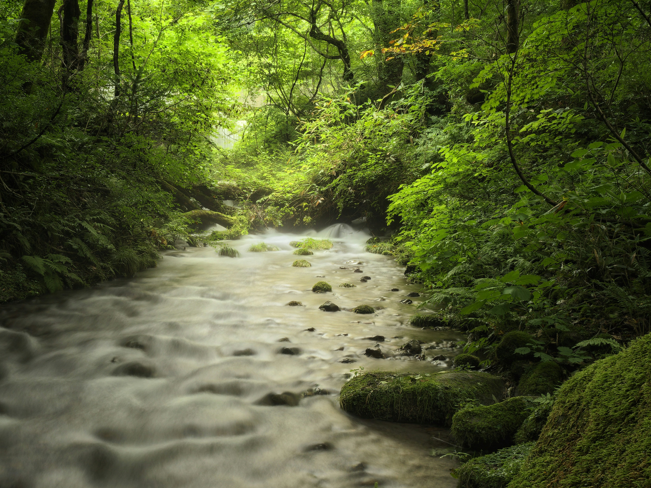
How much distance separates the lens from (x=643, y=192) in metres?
4.48

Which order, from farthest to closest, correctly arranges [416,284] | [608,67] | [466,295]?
[416,284]
[608,67]
[466,295]

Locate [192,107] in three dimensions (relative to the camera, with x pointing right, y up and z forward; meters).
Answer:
(-3.02, 3.04, 11.27)

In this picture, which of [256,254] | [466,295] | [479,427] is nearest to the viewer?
[479,427]

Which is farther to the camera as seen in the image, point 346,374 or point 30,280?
point 30,280

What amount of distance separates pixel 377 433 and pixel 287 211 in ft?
48.4

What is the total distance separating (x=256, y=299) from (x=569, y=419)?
666 cm

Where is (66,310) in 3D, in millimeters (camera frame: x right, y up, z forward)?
(-3731, -954, 6729)

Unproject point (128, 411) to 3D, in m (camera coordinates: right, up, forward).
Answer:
(-1.72, -1.47, 4.13)

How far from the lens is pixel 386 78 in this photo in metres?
18.2

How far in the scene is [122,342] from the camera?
5715 mm

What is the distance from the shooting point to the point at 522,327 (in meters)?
5.02

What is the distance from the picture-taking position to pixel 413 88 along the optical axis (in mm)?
15227

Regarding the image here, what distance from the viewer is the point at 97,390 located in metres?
4.44

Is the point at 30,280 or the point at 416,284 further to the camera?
the point at 416,284

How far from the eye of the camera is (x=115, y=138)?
922 centimetres

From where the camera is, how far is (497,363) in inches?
192

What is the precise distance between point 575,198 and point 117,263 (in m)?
7.58

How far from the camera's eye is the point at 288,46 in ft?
72.3

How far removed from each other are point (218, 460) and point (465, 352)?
2826 millimetres

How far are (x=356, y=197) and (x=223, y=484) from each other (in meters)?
14.1

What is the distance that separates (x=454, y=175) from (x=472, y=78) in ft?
15.7

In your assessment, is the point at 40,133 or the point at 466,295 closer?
the point at 466,295
